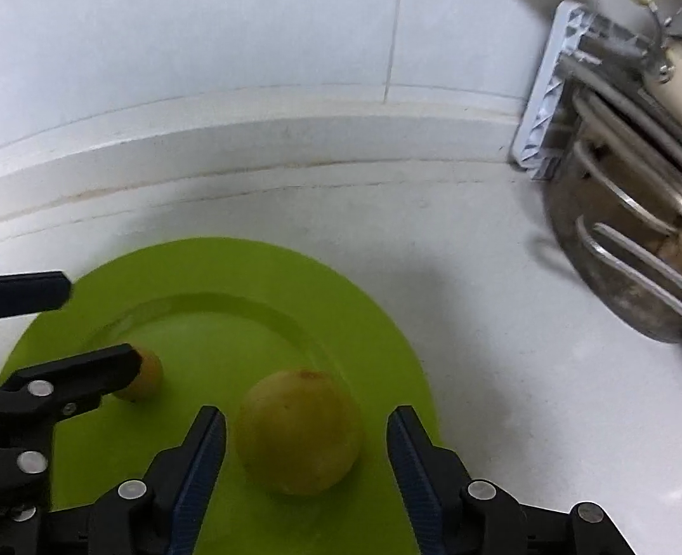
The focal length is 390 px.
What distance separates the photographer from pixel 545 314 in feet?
0.755

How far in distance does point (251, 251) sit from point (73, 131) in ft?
0.611

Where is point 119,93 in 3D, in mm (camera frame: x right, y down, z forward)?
(-157, -138, 229)

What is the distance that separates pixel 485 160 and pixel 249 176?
0.691 feet

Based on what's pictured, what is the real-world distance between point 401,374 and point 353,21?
0.234 metres

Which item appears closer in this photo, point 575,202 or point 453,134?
point 575,202

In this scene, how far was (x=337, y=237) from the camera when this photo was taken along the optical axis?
0.836 feet

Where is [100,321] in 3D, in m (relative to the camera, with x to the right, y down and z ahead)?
(-0.130, 0.022, 0.182)

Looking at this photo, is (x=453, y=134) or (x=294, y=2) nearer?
(x=294, y=2)

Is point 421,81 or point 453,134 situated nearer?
point 421,81

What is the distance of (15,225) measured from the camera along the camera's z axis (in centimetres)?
24.5

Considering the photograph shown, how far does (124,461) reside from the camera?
0.478ft

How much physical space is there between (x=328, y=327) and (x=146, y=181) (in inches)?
7.77

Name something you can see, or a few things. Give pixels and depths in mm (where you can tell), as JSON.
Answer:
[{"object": "green plate", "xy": [238, 279], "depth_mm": 205}, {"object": "small orange-brown fruit", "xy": [146, 374]}, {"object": "larger yellow fruit", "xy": [298, 432], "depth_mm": 125}]

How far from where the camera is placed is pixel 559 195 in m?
0.268

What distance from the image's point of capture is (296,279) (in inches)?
8.10

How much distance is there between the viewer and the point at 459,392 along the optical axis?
0.192m

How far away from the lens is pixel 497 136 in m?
0.317
